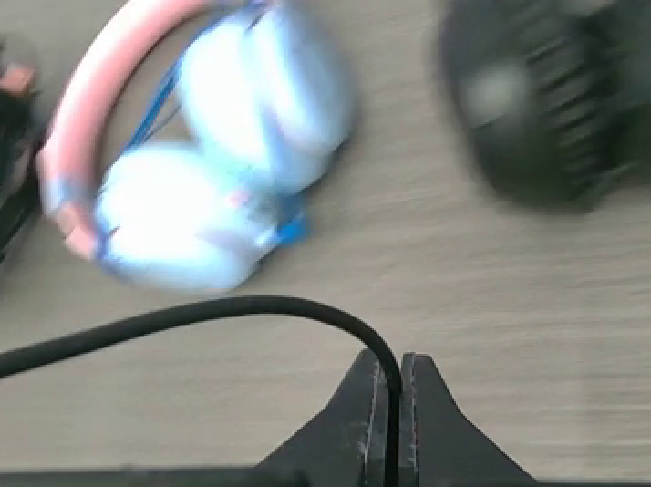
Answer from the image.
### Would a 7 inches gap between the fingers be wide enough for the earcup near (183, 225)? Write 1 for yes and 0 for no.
1

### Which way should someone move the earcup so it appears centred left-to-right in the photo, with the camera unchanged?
Right.

